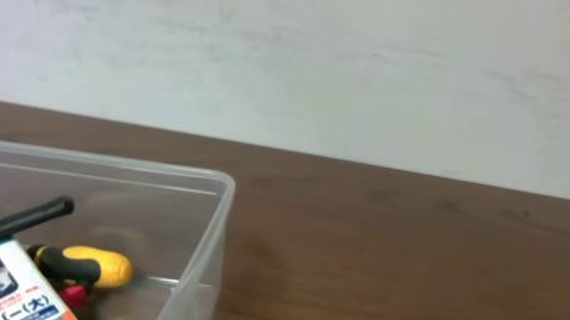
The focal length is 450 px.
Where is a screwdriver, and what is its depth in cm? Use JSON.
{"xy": [91, 267], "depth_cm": 30.1}
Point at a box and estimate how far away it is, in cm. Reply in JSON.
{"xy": [150, 206], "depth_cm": 33.4}
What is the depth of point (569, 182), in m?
0.605
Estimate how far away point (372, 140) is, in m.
0.605
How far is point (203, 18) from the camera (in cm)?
54.5
